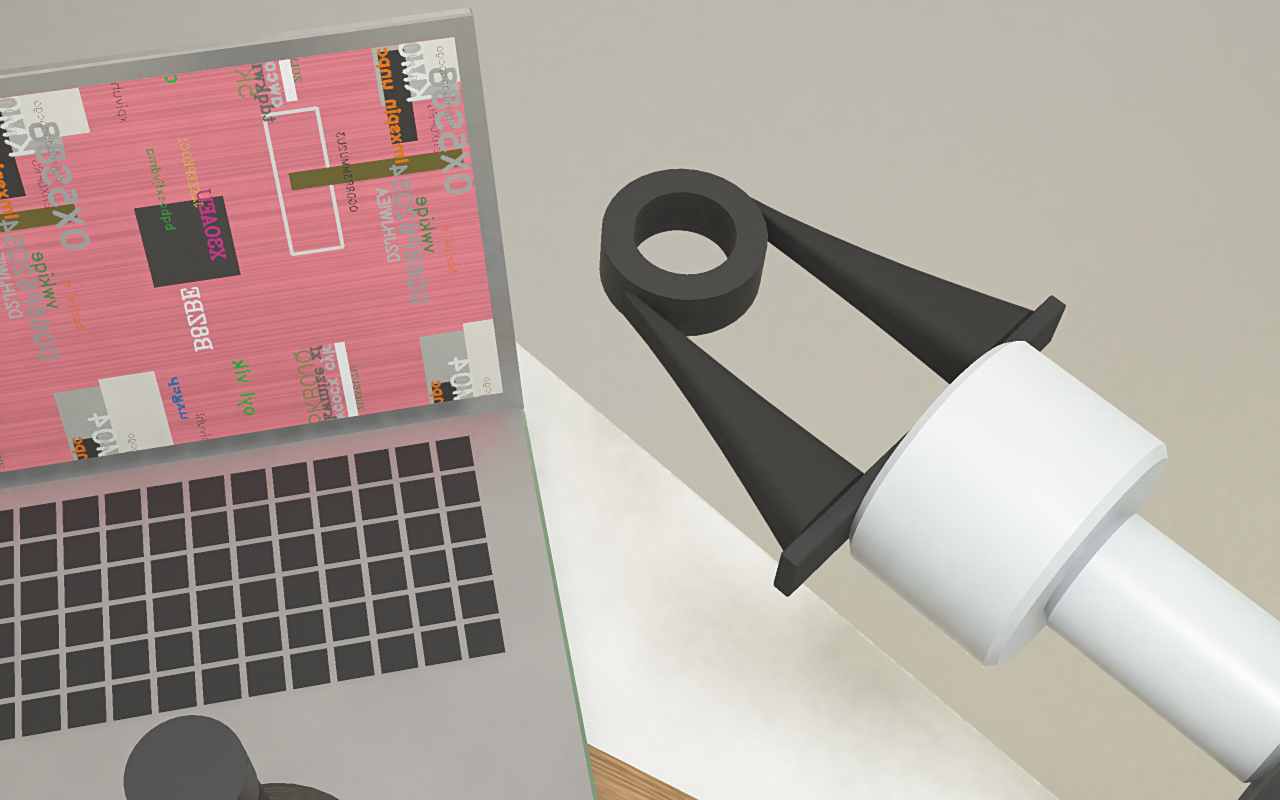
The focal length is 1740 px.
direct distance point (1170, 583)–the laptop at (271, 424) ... 46.3 centimetres
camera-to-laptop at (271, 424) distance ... 80.3 centimetres
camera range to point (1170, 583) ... 46.3 centimetres
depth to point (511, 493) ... 79.8 centimetres
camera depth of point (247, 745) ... 73.3 centimetres
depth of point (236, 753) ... 43.0 centimetres
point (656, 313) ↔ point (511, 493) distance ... 29.4 centimetres
